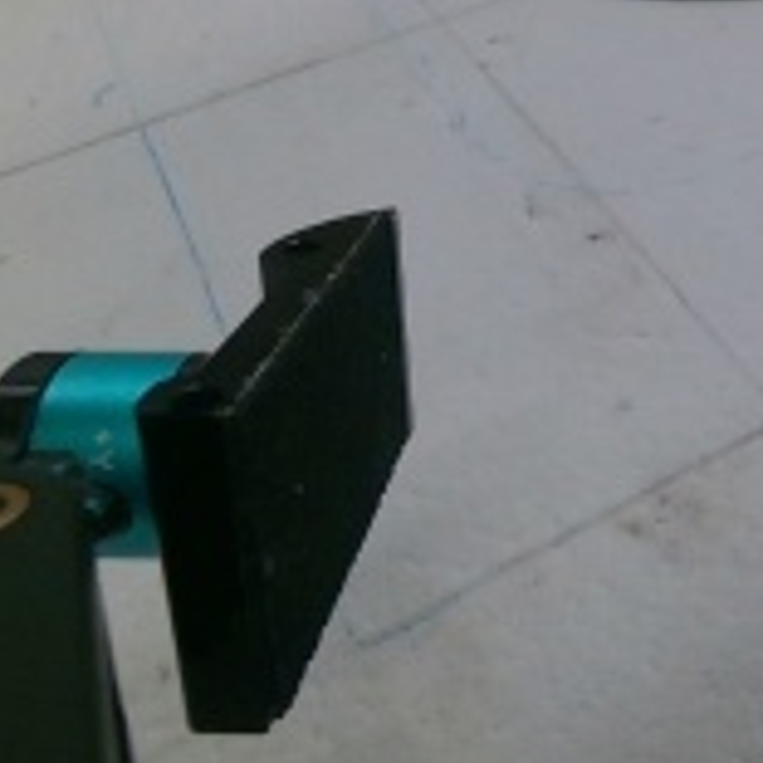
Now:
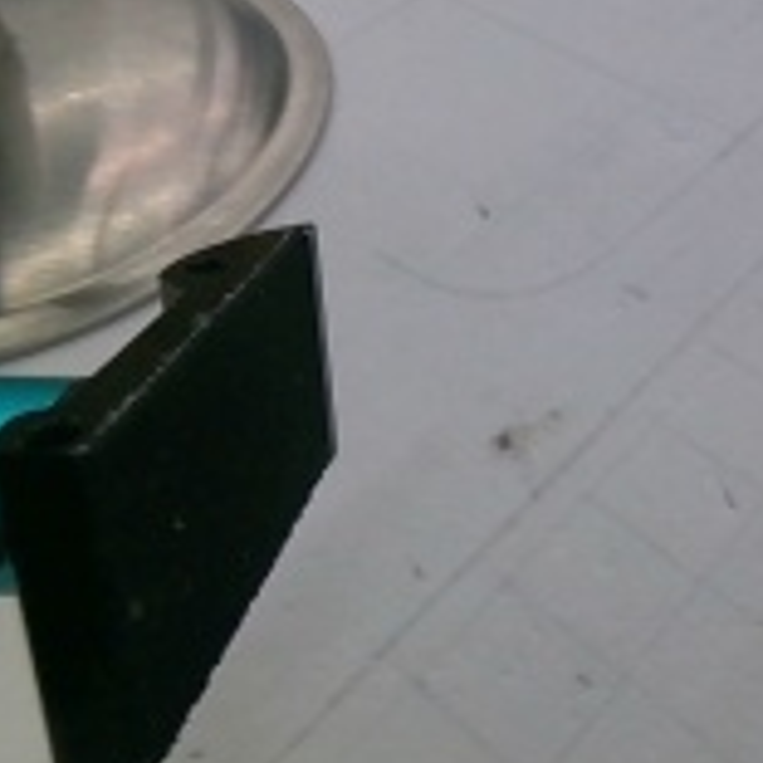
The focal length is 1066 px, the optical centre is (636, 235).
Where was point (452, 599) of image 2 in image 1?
out of view
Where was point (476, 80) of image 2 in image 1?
out of view
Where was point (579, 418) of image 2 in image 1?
out of view
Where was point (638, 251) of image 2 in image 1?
out of view
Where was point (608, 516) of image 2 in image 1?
out of view
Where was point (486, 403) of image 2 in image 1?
out of view
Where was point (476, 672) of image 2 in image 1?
out of view
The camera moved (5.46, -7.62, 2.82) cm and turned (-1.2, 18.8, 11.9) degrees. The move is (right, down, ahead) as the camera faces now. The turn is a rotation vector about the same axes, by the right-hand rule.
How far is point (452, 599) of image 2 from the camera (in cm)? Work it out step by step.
Same point in image 1: out of view, so can't triangulate
Depth by eye: about 16.5 cm
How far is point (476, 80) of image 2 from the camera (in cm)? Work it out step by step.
Same point in image 1: out of view, so can't triangulate
Depth by eye: about 26.0 cm
